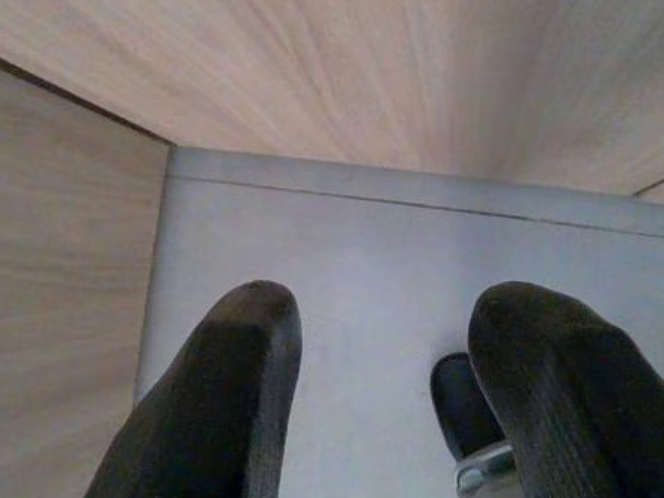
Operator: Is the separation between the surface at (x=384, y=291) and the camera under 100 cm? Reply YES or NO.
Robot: YES
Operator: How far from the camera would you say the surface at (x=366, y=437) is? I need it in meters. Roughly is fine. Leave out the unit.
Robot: 0.68
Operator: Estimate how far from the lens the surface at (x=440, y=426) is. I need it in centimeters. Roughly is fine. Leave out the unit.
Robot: 66
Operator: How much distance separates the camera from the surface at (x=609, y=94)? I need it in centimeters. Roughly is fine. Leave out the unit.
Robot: 30
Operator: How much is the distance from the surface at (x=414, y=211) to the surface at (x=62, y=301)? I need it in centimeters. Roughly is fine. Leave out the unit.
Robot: 36
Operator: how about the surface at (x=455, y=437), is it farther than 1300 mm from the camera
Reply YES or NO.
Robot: NO
